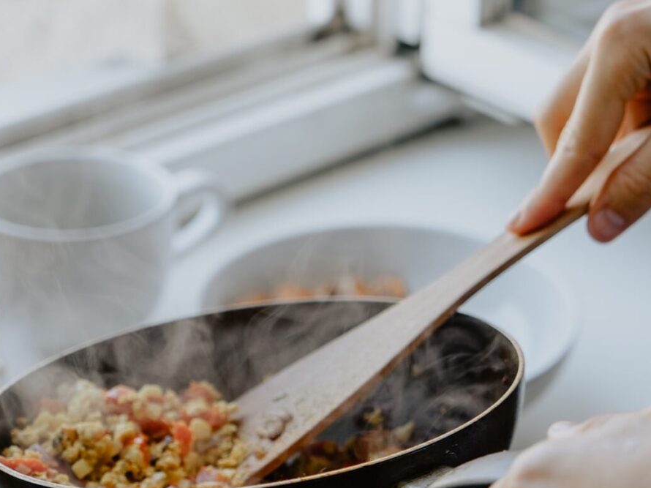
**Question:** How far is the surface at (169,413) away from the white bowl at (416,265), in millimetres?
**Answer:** 241 millimetres

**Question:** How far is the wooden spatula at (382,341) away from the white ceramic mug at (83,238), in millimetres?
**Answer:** 181 millimetres

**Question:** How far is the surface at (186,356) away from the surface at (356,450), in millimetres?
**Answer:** 96 millimetres

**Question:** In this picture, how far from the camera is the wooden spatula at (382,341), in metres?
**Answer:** 0.750 metres

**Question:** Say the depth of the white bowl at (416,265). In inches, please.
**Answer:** 37.8 inches

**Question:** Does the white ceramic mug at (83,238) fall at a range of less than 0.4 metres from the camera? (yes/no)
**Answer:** No

